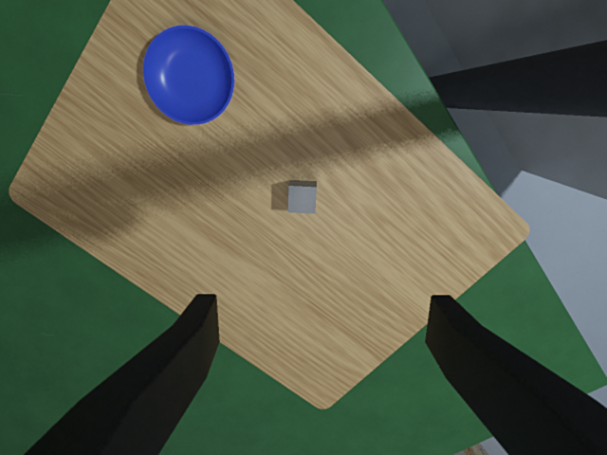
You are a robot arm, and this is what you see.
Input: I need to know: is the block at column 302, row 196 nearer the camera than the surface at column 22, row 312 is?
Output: yes
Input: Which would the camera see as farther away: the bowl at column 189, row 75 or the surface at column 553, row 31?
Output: the surface at column 553, row 31
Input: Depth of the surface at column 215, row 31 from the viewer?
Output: 39.5 centimetres
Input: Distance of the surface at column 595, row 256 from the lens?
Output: 132.9 centimetres
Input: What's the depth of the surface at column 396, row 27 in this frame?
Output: 38.8 centimetres
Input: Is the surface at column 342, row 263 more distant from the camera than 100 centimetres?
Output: no
